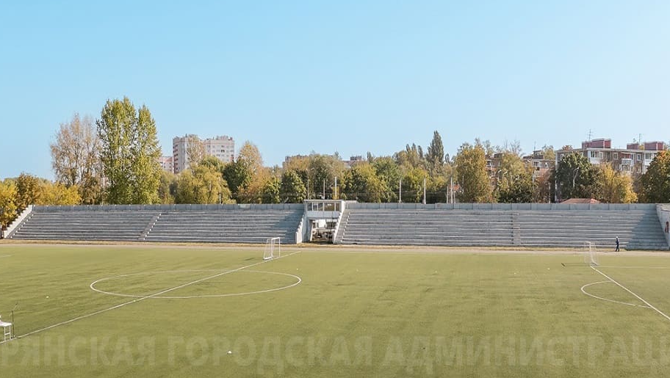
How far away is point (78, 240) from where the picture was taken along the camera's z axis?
56.0m

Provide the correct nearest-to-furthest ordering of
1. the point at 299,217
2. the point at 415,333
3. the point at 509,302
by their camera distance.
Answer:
the point at 415,333
the point at 509,302
the point at 299,217

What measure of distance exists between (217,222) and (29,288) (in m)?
33.2

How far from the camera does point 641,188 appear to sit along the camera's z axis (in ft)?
252

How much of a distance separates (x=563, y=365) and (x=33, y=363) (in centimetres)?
1195

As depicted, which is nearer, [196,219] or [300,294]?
[300,294]

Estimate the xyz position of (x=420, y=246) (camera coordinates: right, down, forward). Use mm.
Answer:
(7448, 4989, 47230)

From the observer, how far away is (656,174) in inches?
2741

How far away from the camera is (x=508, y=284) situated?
2389cm

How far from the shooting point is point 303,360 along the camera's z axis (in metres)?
12.5

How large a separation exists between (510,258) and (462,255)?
12.7ft

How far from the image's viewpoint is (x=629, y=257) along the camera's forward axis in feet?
119

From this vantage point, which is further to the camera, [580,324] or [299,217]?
[299,217]

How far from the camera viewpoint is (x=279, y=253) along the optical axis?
129 ft

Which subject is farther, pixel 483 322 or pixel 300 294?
pixel 300 294

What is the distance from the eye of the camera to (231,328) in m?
15.8

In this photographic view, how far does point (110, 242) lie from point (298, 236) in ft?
60.9

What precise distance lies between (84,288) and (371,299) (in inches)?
490

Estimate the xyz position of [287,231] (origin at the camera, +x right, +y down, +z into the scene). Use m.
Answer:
(-4.53, 4.09, 52.37)

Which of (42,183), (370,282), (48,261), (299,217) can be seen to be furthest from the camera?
(42,183)

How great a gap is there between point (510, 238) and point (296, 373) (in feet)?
129

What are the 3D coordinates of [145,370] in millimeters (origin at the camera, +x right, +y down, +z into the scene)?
(-4131, 3951, 11957)

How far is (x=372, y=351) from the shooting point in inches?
519
